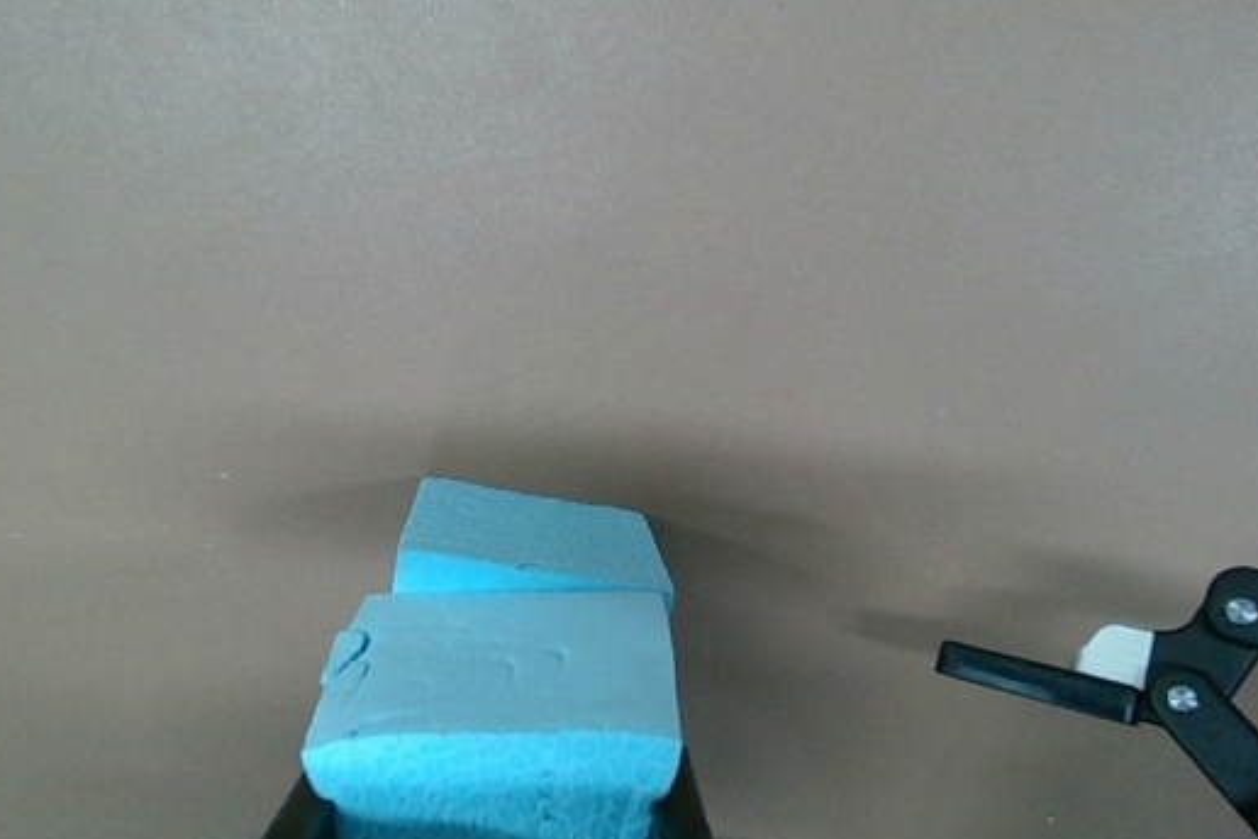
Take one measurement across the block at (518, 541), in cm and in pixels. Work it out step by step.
Real size ≈ 6.1 cm
Endpoints: (403, 534), (656, 550)
Apparent size = √((656 - 403)² + (550 - 534)²) = 254 px
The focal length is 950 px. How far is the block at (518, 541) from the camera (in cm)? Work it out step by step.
Depth = focal length × real size / apparent size = 950 × 6.1 / 254 = 22.8 cm
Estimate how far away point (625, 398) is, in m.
0.25
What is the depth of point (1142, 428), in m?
0.26
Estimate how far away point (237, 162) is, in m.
0.23
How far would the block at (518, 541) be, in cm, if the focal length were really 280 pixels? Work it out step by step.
Depth = focal length × real size / apparent size = 280 × 6.1 / 254 = 6.7 cm
